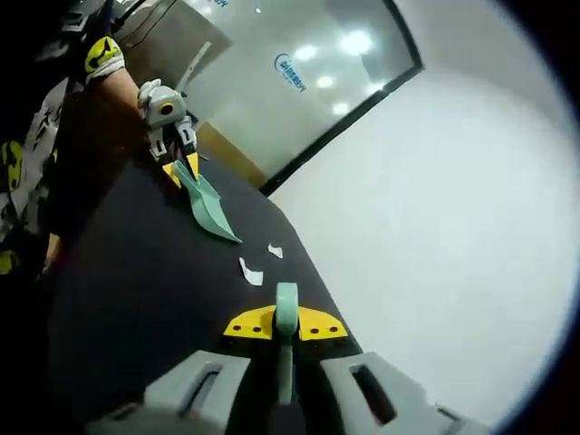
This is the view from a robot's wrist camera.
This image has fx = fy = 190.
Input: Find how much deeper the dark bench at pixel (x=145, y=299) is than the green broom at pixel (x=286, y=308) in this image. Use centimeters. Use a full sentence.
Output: The difference in camera distance, the dark bench at pixel (x=145, y=299) minus the green broom at pixel (x=286, y=308), is 6 centimetres.
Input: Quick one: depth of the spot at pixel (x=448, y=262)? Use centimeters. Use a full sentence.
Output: Looking through the camera, the spot at pixel (x=448, y=262) is about 44 centimetres away.
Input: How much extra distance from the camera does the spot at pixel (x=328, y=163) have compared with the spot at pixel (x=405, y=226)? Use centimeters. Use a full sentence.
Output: How much farther the spot at pixel (x=328, y=163) is than the spot at pixel (x=405, y=226) from the camera: 39 centimetres.
